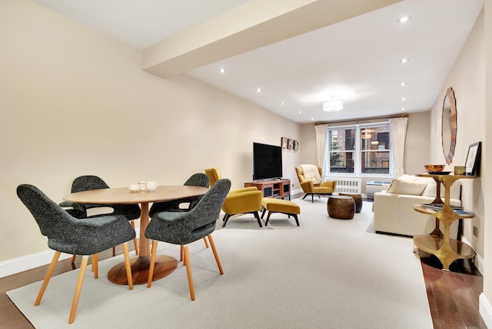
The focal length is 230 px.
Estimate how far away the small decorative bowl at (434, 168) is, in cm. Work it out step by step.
Edges: (424, 167), (444, 167)
True span ≈ 22.4 cm
Apparent span = 444 - 424 = 20 px
Depth = focal length · true span / apparent span = 230 · 22.4 / 20 = 257.6 cm
